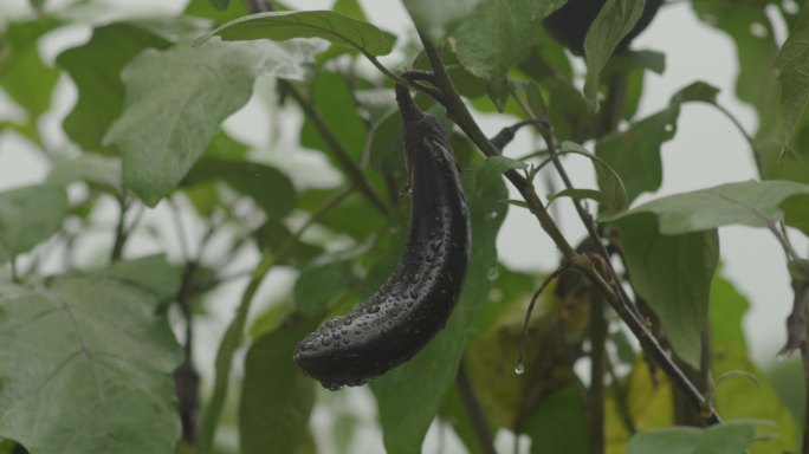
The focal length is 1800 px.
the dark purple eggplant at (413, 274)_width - 3 centimetres
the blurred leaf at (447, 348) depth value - 106 centimetres
